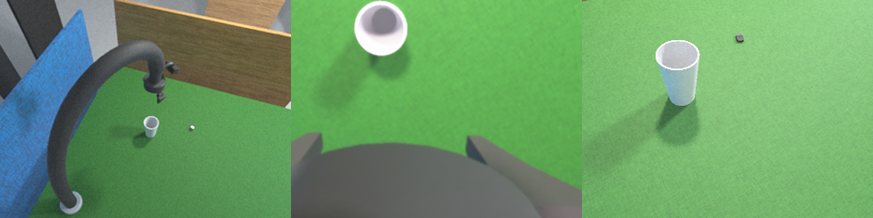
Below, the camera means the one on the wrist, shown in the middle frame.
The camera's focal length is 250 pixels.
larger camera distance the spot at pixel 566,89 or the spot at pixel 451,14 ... the spot at pixel 566,89
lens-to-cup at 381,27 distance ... 421 mm
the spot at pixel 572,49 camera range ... 500 mm
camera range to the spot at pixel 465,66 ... 482 mm
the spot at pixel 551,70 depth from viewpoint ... 512 mm
